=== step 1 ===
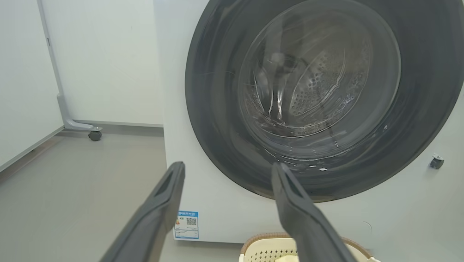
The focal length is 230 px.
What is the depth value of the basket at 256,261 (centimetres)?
51.9 centimeters.
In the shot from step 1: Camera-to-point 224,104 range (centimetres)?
43.5 centimeters or so.
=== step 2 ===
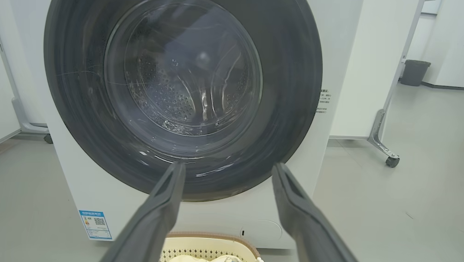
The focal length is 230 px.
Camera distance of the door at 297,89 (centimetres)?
Approximately 39.1 centimeters.
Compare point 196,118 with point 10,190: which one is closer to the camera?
Going with point 196,118.
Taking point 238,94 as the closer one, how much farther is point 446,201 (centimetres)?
Point 446,201 is 41.7 centimeters farther back.
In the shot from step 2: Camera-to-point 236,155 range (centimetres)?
Roughly 46.5 centimeters from the viewpoint.
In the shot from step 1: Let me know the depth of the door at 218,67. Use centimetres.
I'd say 39.9 centimeters.
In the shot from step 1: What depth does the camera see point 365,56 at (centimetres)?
About 42.5 centimeters from the camera.
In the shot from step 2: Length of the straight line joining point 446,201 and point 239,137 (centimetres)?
I get 95.9 centimeters.
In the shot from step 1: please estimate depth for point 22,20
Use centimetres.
That's 83.8 centimeters.
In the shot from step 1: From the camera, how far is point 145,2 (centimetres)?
About 94.1 centimeters from the camera.
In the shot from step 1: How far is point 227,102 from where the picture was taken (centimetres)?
About 43.8 centimeters.
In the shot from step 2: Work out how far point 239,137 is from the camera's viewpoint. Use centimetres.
I'd estimate 47.4 centimeters.
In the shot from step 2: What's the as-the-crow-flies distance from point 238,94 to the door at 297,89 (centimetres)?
roughly 12.2 centimeters
